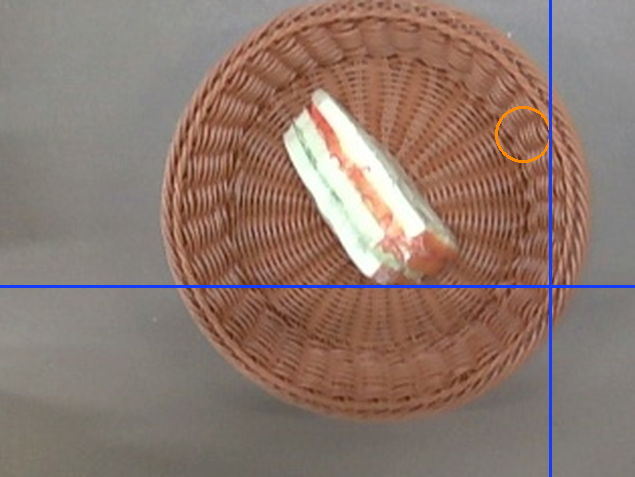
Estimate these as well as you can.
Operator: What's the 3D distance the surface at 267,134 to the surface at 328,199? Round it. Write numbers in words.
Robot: Ten centimetres
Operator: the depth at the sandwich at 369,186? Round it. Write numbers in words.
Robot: Forty-nine centimetres
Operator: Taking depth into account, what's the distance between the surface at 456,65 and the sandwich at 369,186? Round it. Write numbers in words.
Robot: Twelve centimetres
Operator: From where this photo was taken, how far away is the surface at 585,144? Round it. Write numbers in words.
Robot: Fifty-seven centimetres
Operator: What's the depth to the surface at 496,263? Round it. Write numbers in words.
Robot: Fifty-eight centimetres
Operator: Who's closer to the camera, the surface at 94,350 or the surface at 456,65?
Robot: The surface at 456,65
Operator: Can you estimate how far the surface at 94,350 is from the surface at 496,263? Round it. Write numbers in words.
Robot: Thirty-two centimetres
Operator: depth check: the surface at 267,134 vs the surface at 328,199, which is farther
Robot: The surface at 267,134
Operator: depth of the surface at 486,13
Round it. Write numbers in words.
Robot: Fifty-seven centimetres
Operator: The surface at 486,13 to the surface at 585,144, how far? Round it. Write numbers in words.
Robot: Twelve centimetres
